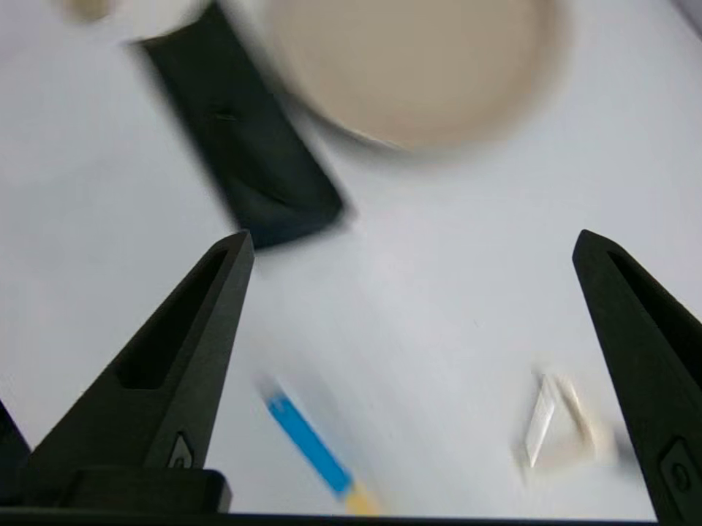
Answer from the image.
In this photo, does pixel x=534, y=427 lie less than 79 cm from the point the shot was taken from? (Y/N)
Y
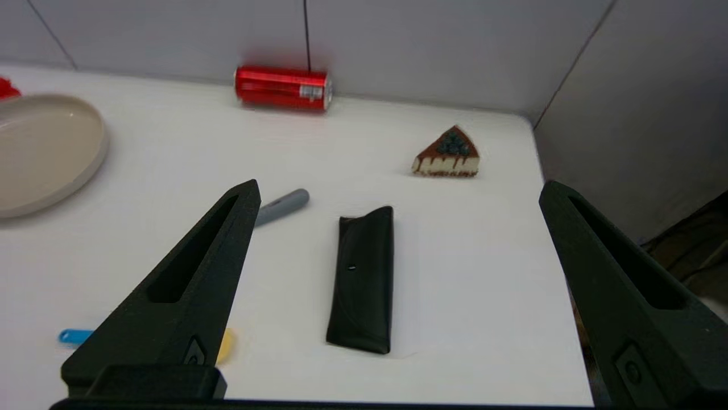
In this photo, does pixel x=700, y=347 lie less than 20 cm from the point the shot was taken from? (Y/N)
Y
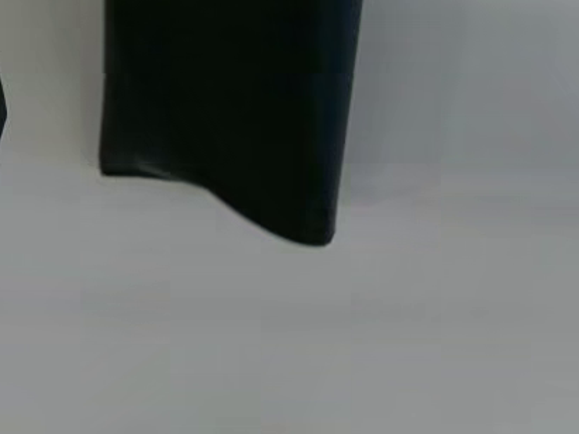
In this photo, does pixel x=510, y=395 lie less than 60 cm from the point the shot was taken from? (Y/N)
Y
